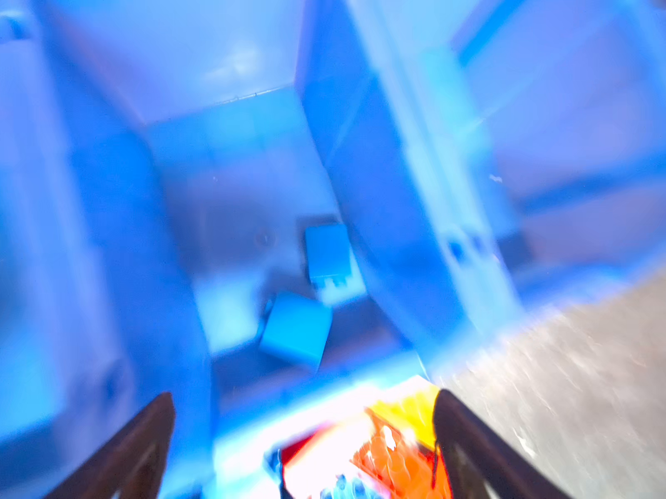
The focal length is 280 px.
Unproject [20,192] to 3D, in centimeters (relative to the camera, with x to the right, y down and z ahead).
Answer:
(-11.9, -2.0, 9.3)

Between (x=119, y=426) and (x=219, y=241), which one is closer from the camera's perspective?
(x=119, y=426)

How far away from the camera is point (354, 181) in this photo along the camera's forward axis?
7.50 inches

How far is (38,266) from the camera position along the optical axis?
0.092 m

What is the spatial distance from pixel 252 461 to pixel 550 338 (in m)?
0.263

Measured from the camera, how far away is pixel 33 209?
0.093 metres

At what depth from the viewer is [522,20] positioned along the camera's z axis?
21.2 cm

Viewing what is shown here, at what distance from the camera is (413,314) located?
169 mm

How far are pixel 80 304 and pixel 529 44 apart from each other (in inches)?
11.89

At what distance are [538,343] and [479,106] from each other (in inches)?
7.93

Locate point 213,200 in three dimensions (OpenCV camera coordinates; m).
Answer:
(-0.095, -0.036, 0.211)

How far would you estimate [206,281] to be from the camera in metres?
0.203

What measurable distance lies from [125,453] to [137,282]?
0.080m

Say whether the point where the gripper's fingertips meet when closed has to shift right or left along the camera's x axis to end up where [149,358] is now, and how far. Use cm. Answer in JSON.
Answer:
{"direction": "left", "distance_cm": 6.9}

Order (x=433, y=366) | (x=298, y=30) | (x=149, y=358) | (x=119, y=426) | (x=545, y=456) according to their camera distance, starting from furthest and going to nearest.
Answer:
(x=545, y=456) → (x=298, y=30) → (x=433, y=366) → (x=149, y=358) → (x=119, y=426)

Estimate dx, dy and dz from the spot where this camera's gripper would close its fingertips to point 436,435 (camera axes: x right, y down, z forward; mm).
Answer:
(45, 9, 4)

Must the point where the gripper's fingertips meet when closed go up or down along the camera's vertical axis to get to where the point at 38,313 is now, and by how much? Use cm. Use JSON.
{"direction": "up", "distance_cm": 2.8}

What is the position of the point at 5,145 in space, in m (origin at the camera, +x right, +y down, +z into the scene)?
(-0.126, -0.038, 0.094)

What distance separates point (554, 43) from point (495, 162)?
0.086 meters

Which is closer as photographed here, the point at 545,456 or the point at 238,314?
the point at 238,314

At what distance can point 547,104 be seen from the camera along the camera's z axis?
213 millimetres

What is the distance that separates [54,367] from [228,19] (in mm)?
188

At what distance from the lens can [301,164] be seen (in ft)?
0.758

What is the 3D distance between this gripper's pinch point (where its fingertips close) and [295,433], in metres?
0.077

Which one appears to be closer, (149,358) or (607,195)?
(149,358)

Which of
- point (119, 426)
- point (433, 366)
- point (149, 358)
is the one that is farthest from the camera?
point (433, 366)

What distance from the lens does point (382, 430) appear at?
0.203 m
